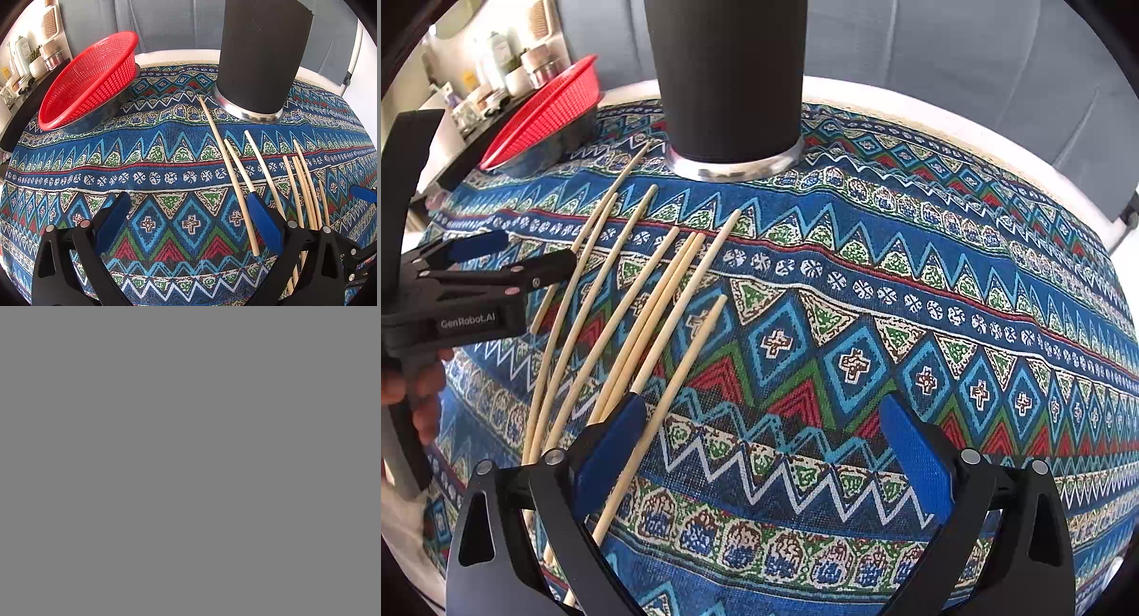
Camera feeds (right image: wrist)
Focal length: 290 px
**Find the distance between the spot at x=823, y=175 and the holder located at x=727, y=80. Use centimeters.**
I'd say 9.1 centimeters.

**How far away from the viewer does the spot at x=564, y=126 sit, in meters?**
Around 0.191 meters.

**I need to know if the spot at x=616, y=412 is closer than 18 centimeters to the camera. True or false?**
true

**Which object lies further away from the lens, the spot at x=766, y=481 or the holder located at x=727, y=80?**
The holder located at x=727, y=80, by depth.

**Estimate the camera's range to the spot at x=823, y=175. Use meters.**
That's 0.183 meters.

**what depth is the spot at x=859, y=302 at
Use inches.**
I'd say 5.5 inches.

